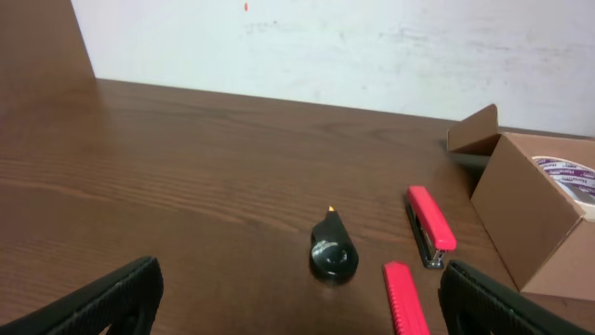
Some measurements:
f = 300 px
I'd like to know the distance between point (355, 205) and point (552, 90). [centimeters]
45.4 centimetres.
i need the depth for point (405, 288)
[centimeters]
26.2 centimetres.
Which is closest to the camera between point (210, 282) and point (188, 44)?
Point (210, 282).
